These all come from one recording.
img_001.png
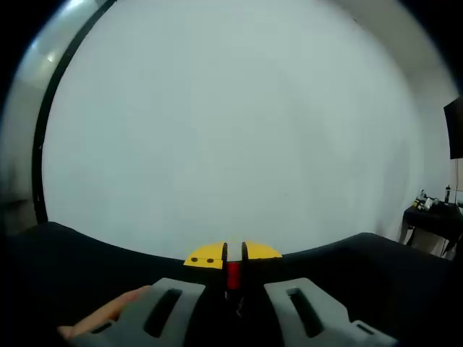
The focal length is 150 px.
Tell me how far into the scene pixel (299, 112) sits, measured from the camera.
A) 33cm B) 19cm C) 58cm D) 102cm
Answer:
A
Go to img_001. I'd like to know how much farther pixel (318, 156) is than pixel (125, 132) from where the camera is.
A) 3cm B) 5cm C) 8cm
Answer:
C
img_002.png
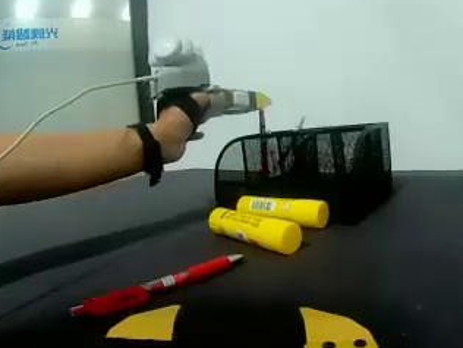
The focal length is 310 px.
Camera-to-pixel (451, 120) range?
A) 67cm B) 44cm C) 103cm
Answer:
B
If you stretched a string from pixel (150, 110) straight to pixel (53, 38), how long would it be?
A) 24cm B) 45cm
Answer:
B
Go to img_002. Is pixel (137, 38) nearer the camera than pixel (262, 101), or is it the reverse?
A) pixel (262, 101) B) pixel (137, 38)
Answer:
A
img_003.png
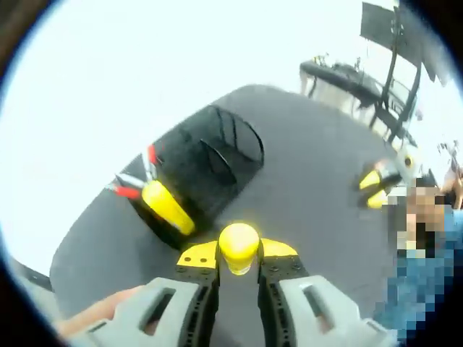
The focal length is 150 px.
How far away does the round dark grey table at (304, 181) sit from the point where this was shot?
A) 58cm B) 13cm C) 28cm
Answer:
C
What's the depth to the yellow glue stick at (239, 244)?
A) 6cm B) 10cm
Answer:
B
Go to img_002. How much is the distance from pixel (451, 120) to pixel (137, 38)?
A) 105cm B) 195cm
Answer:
A
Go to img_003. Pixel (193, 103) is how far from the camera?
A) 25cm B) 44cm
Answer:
B
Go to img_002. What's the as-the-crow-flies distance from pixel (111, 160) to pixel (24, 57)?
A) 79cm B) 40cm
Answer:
A
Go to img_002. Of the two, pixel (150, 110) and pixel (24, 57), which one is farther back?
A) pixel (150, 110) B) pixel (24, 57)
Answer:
A
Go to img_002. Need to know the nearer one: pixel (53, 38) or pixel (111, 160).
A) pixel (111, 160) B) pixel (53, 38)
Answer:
A
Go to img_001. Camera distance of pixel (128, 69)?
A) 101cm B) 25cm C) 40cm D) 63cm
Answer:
B
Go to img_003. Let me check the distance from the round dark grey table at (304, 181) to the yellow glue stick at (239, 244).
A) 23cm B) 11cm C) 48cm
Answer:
A
